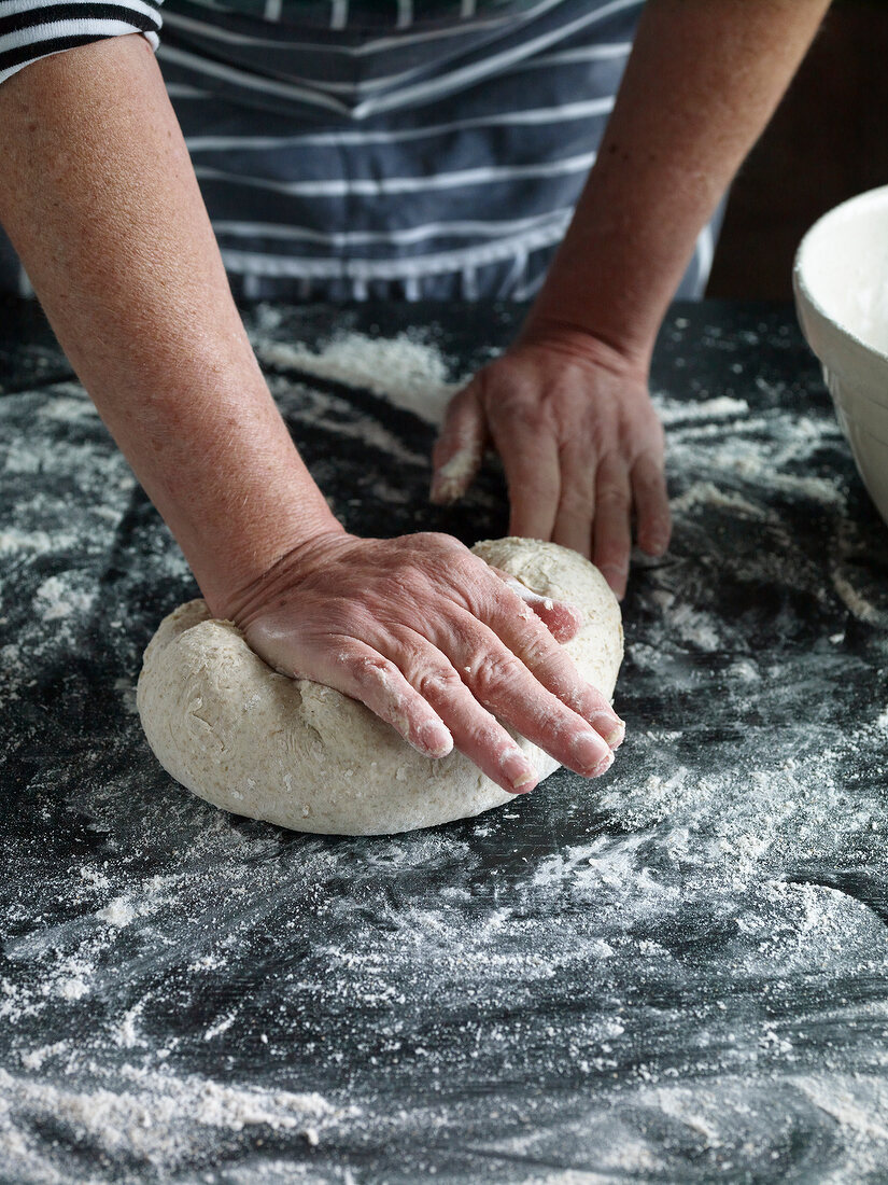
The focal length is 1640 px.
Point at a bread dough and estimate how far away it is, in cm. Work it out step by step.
Pixel: (328, 727)
Endpoints: (157, 756), (619, 660)
Size in pixels = √((619 − 157)² + (756 − 660)²) = 472 px
Real size ≈ 23.0 cm
Distance = focal length × real size ÷ size in pixels = 1640 × 23.0 ÷ 472 = 79.9 cm
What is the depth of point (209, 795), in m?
0.808
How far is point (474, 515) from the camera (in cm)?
104.1
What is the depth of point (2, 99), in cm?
78.7
